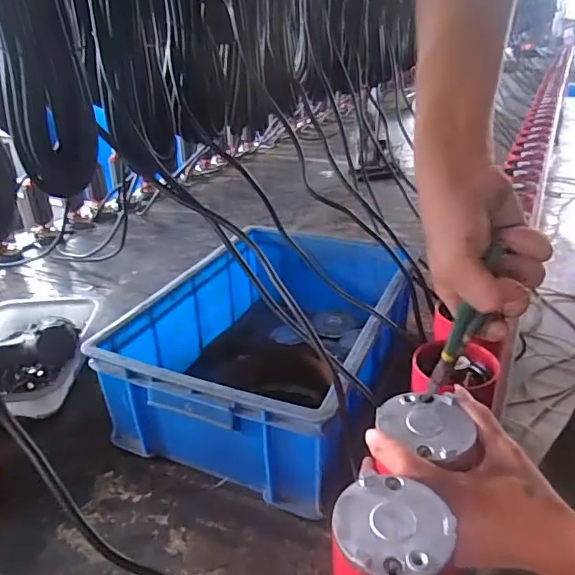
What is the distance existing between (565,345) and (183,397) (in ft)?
7.088

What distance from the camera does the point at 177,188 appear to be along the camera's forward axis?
0.469 meters

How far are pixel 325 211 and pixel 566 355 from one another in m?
1.407

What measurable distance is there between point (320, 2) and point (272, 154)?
1199mm

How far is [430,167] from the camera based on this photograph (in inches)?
12.94

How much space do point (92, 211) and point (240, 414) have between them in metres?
1.062

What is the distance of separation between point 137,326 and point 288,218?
0.794 meters

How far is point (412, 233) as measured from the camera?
4.029 feet

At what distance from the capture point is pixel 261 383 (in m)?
0.678

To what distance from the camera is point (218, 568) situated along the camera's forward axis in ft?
1.550

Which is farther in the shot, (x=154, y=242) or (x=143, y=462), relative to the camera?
(x=154, y=242)

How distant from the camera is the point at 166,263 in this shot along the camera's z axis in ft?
3.572

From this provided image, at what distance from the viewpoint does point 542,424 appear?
5.791ft

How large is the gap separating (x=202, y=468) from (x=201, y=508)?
5.0 cm

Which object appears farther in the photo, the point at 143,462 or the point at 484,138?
the point at 143,462

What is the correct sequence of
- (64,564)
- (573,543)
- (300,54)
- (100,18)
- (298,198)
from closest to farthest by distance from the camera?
(573,543), (100,18), (64,564), (300,54), (298,198)

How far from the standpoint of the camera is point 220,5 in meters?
0.416

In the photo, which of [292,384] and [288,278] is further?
[288,278]

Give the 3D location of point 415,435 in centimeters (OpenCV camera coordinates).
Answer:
(9.9, 11.4, 38.3)

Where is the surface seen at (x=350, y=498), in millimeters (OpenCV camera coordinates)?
(43, 143, 335)

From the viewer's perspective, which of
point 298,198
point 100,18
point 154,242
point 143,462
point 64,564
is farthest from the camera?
point 298,198

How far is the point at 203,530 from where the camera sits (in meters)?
0.510

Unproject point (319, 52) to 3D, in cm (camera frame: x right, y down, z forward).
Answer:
(5.1, -38.1, 80.1)
